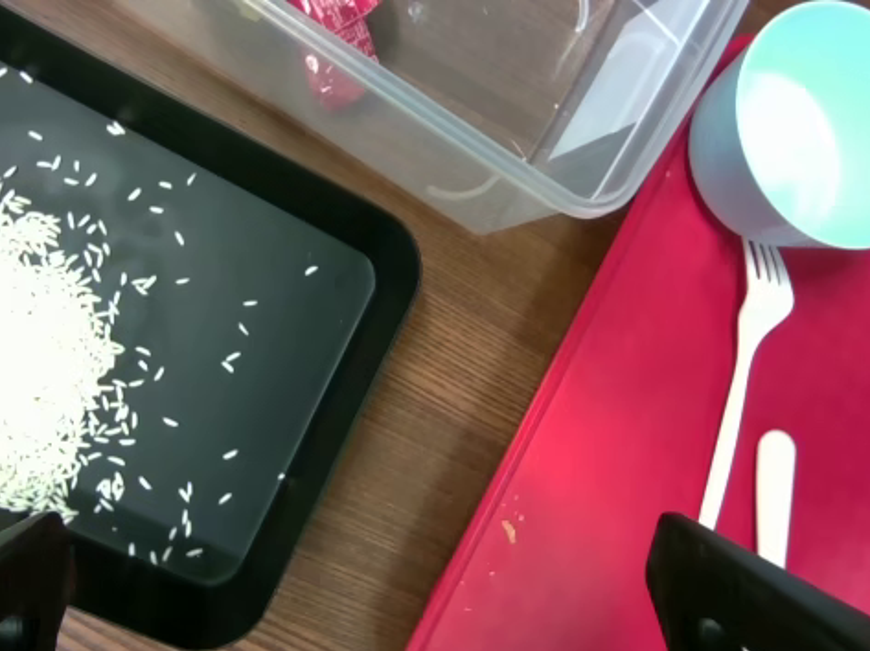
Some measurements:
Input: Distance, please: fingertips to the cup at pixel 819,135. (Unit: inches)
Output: 14.7 inches, roughly.
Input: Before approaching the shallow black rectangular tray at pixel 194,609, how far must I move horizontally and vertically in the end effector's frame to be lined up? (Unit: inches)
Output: It's 2.8 inches to the left and 5.5 inches down in the gripper's frame.
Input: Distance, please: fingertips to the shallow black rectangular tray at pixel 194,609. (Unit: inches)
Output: 7.3 inches, roughly.
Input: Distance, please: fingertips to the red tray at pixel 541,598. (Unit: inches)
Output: 9.3 inches, roughly.
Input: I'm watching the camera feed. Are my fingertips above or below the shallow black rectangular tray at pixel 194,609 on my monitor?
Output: The fingertips appear above the shallow black rectangular tray at pixel 194,609 in the photo.
